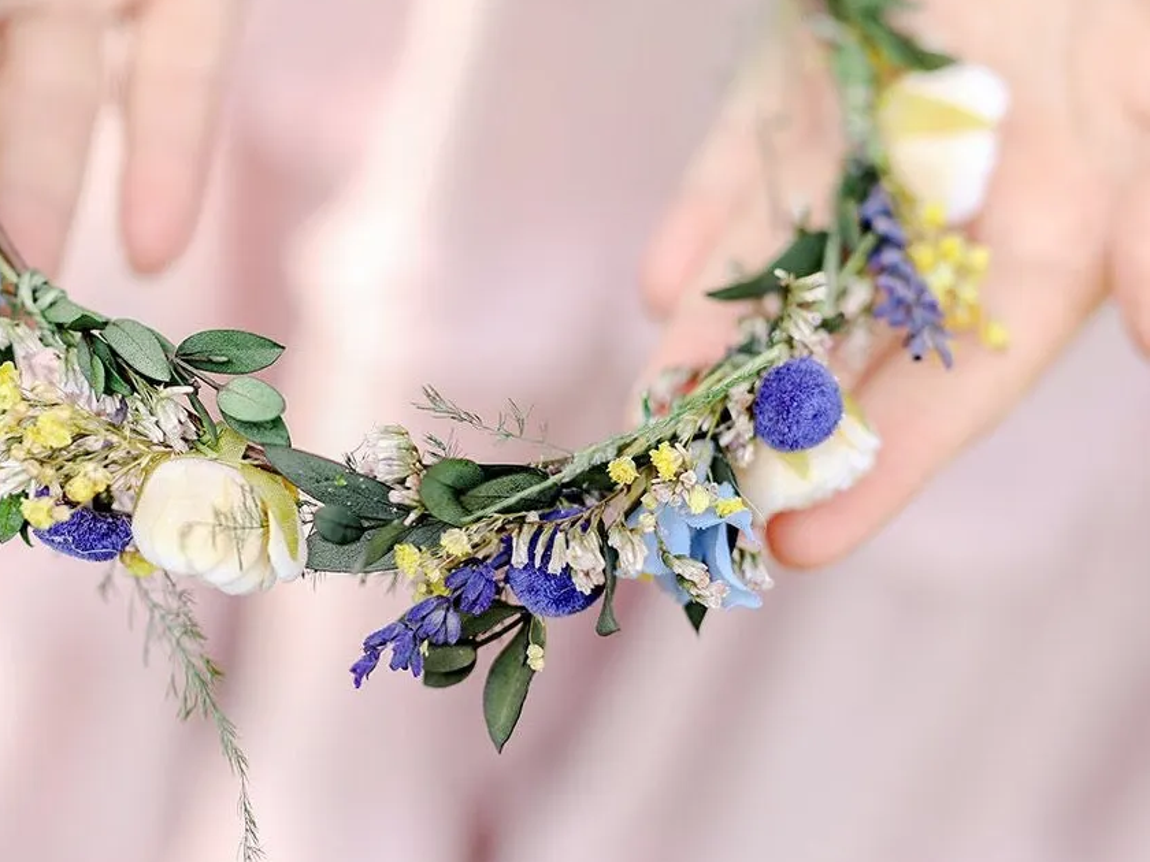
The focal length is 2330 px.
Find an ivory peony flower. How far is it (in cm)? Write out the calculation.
Pixel: (219, 524)
Edge pixels: (137, 500), (304, 550)
Size in the image = √((304 − 137)² + (550 − 500)²) = 174 px
Actual size ≈ 2.4 cm
Distance from the camera = focal length × actual size ÷ size in the image = 2330 × 2.4 ÷ 174 = 32.1 cm
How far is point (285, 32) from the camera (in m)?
0.50
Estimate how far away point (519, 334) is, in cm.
50.0
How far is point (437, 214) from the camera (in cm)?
49.4
